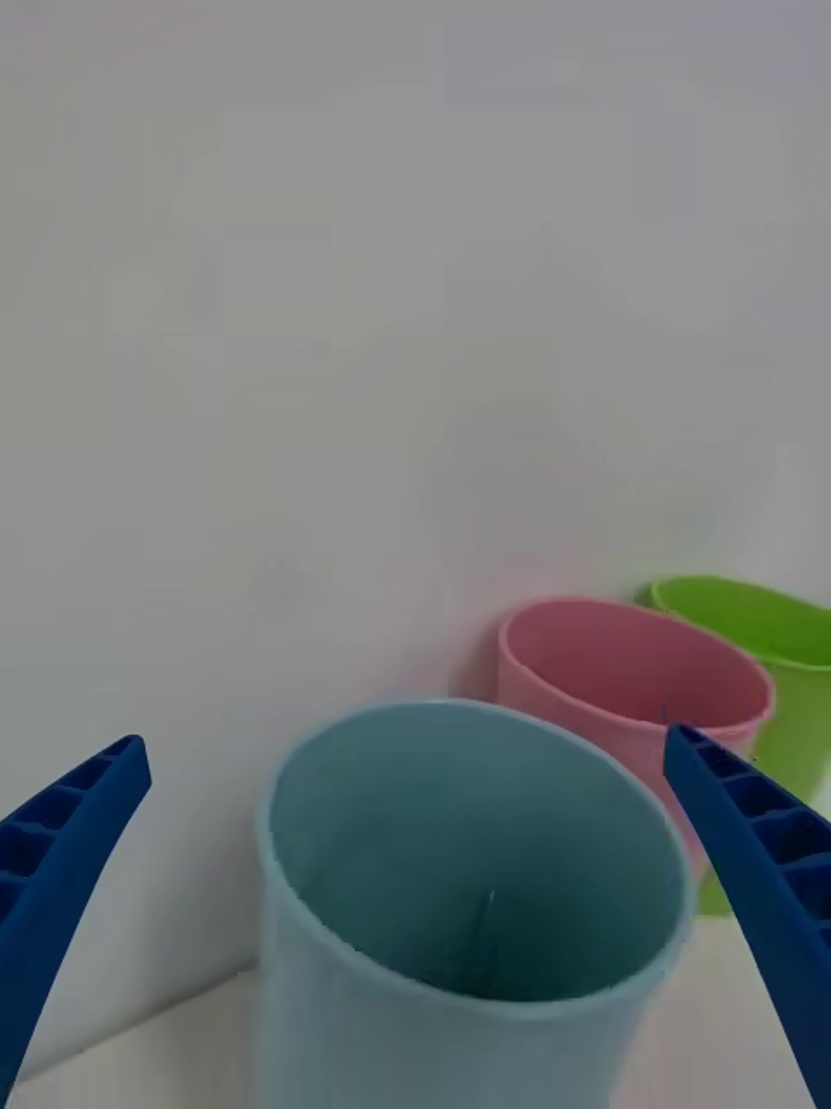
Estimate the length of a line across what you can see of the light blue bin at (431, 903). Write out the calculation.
True size ≈ 14.6 cm
Edges: (265, 905), (691, 905)
Apparent size = 691 - 265 = 426 px
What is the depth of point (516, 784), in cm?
34.5
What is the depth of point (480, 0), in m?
0.321
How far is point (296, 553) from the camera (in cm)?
35.4
